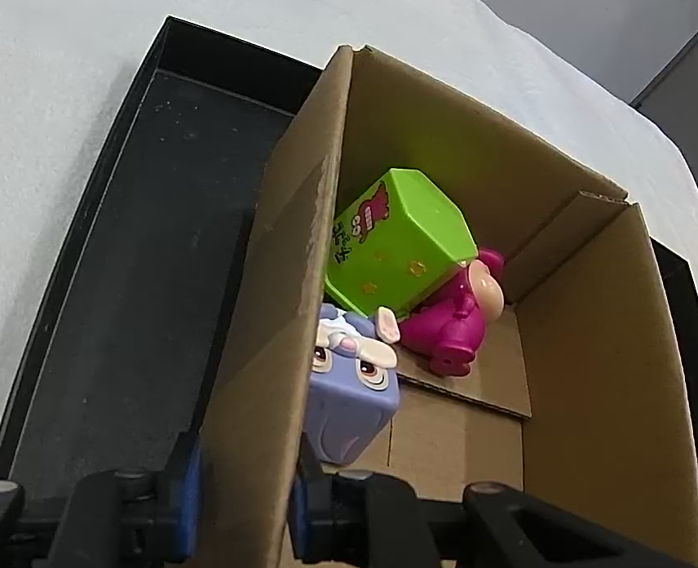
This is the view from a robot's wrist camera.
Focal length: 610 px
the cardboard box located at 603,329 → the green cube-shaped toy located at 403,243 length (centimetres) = 10.2
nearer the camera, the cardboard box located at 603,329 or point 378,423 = point 378,423
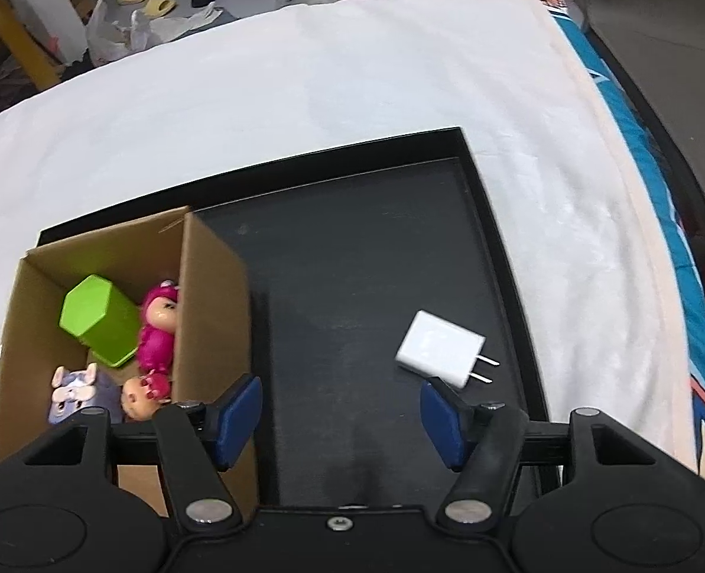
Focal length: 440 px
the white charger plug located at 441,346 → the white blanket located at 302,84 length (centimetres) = 33.1
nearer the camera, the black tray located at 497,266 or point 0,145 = black tray located at 497,266
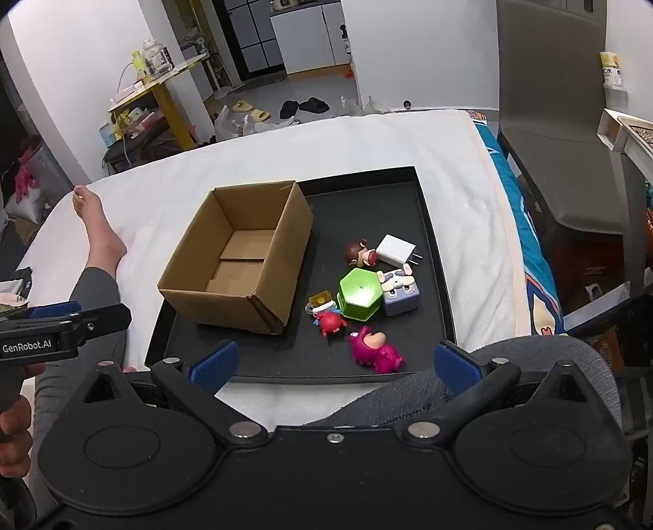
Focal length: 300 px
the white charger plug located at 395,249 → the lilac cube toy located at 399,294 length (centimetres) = 8.2
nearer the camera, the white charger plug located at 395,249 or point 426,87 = white charger plug located at 395,249
